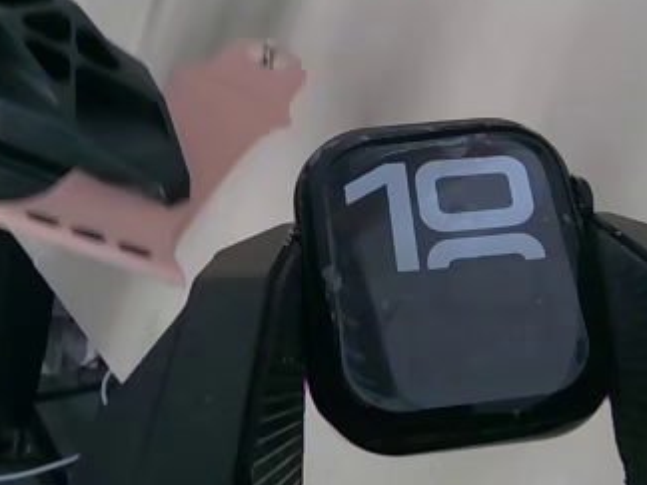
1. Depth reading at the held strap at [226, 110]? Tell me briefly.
6.0 in from the camera.
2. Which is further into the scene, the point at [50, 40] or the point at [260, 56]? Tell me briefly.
The point at [260, 56] sits farther back.
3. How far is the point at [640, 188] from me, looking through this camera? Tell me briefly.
The point at [640, 188] sits about 6.3 in away.
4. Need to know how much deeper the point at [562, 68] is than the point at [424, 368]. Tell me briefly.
Looks like 3.5 in.
